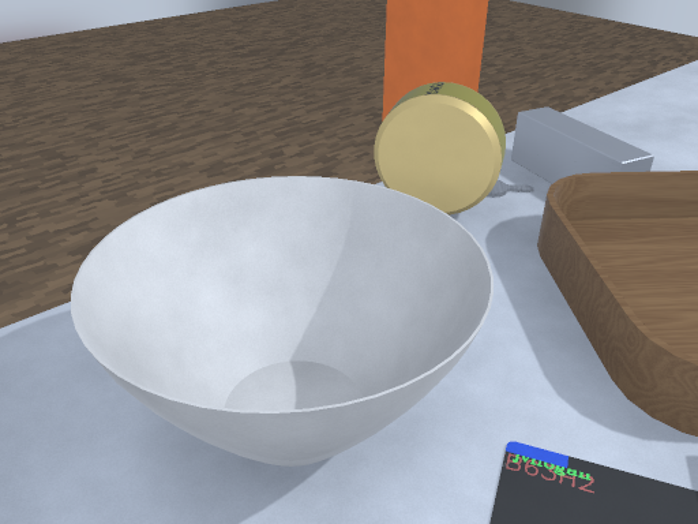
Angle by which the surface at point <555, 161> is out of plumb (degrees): 0
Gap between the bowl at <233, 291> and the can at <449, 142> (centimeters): 12.5
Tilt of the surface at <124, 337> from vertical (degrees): 29
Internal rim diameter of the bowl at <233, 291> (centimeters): 15.3
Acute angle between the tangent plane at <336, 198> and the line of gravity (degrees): 19
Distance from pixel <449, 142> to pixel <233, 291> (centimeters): 18.4
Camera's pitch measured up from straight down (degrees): 57
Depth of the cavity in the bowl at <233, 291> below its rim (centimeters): 7.6
